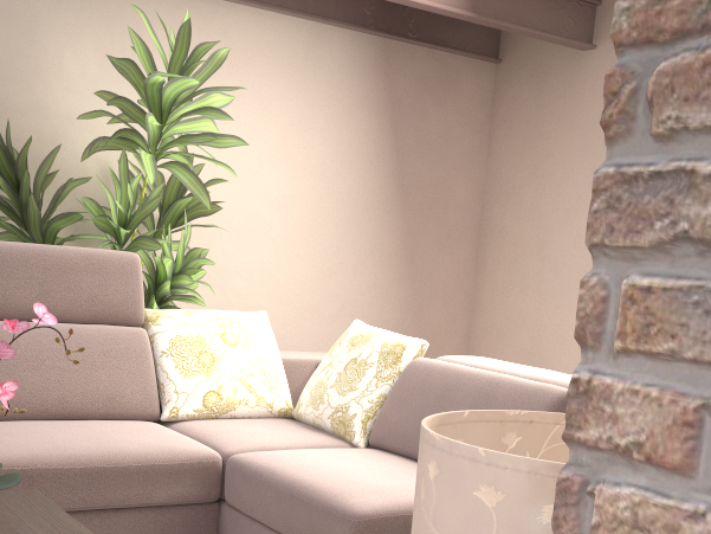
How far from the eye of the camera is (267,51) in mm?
5160

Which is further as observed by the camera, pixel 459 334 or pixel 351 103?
pixel 459 334

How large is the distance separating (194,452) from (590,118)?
278 centimetres

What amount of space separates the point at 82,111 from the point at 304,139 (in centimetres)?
104

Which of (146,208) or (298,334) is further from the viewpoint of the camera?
(298,334)

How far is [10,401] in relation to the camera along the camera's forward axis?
3488mm

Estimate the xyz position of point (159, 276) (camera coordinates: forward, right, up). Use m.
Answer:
(4.35, -0.77, -0.05)

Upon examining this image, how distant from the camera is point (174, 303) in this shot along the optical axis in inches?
180

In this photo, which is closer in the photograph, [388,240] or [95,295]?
[95,295]

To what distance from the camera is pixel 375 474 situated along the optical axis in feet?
10.00

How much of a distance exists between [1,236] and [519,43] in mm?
2750

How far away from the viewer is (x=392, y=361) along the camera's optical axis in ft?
12.1

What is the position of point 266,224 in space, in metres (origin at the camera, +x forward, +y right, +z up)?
(5.19, -0.41, 0.18)

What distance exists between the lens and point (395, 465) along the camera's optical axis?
3.20m

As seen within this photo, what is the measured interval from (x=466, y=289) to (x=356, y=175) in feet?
2.93

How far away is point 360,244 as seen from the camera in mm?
5464

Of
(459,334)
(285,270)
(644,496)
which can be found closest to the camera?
(644,496)

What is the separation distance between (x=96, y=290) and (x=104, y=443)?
749mm

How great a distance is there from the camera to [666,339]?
0.77m

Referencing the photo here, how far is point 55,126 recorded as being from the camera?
4.67 meters

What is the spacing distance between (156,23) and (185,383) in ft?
5.88

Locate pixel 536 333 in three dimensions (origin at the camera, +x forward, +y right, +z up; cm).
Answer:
(539, 91, -33)

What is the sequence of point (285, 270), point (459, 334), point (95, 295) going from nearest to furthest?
point (95, 295) < point (285, 270) < point (459, 334)
